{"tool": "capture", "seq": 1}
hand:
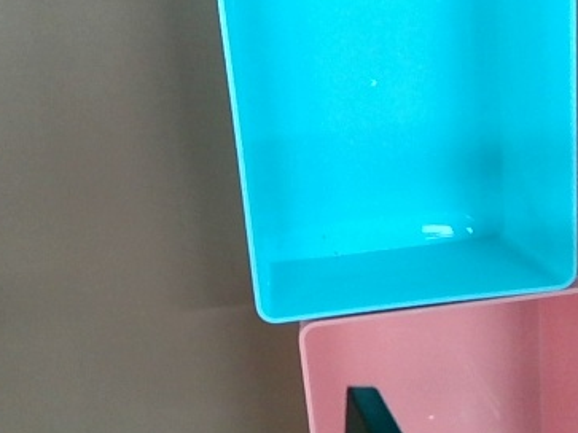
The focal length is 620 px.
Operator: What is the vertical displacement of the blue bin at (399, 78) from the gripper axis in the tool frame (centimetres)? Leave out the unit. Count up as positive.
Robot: +10.0
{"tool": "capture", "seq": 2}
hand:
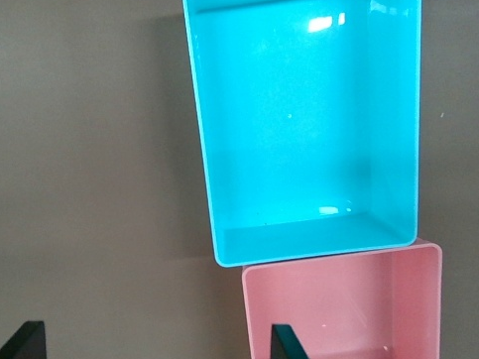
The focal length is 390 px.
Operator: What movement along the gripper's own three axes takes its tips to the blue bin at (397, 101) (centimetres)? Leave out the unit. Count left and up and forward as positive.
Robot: -26.1, +13.3, +29.9
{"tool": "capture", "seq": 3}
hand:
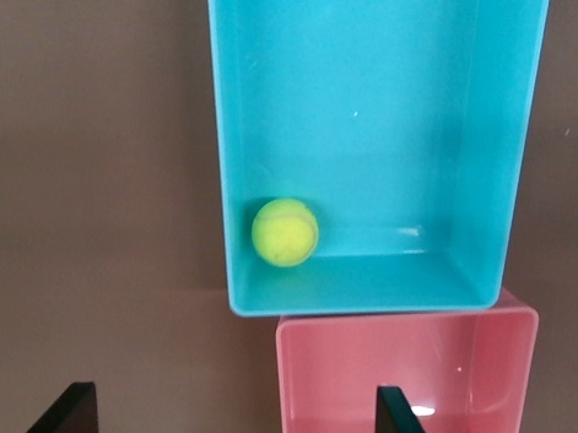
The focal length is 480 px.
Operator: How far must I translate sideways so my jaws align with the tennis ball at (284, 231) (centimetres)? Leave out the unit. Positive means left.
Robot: -2.5
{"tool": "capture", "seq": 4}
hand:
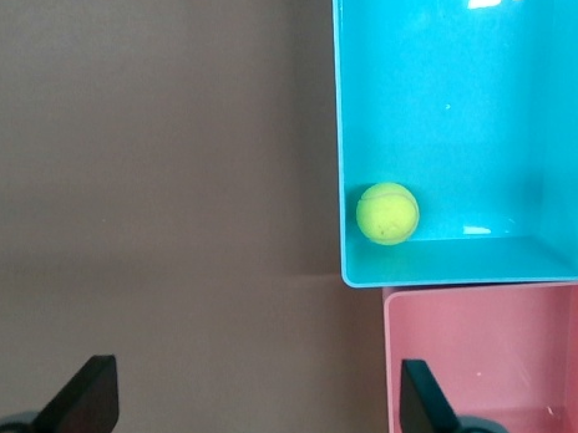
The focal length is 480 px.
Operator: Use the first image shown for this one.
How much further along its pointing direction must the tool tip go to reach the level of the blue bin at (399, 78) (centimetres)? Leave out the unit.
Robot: 37.7
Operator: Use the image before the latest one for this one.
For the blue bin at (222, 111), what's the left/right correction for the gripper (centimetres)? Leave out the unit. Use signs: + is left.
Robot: +2.4
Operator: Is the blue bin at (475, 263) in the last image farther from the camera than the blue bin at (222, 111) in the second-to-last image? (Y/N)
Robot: Y
